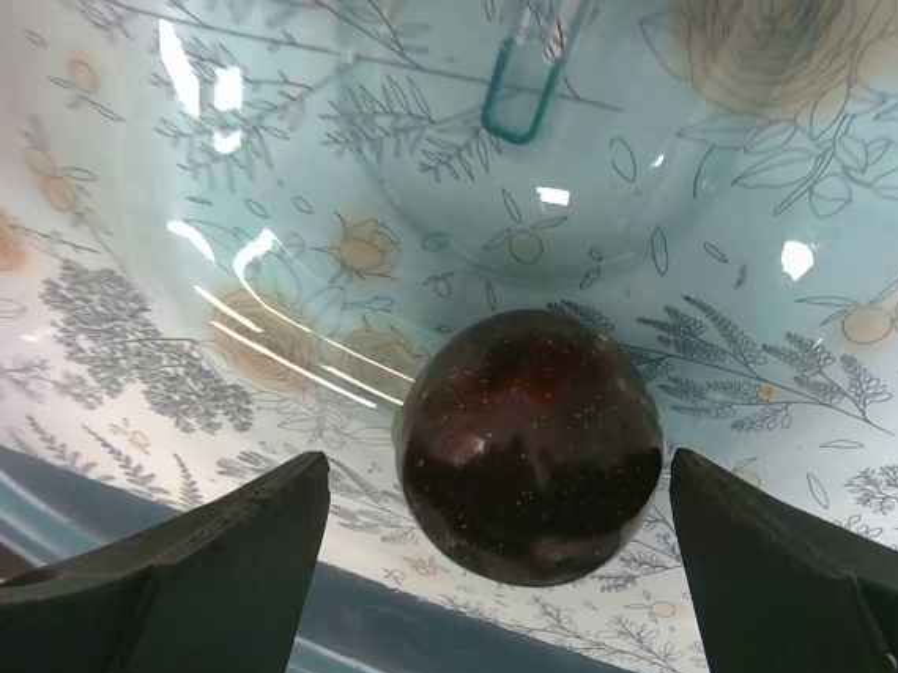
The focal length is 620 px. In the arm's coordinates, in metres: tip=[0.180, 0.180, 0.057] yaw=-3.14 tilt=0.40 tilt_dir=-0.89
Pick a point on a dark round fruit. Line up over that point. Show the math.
Dark round fruit: at (526, 434)
Where the gripper would land: (498, 464)
Gap right in the picture ≈ 0.008 m
Gap up in the picture ≈ 0.014 m
Picture right, in the arm's axes = (cos(yaw), sin(yaw)) = (cos(-3.14), sin(-3.14)) = (-1.000, -0.002)
Picture up, in the arm's axes = (-sin(yaw), cos(yaw)) = (0.002, -1.000)
Move = gap right × picture right + gap up × picture up = 0.008 × (-1.000, -0.002) + 0.014 × (0.002, -1.000) = (-0.008, -0.014) m
Goal = tip + move = (0.180, 0.180) + (-0.008, -0.014) = (0.172, 0.166) m
Distance to move = √((-0.008)² + (-0.014)²) = 0.016 m
Lined up already (within 0.02 m)? 0.016 < 0.02, so yes
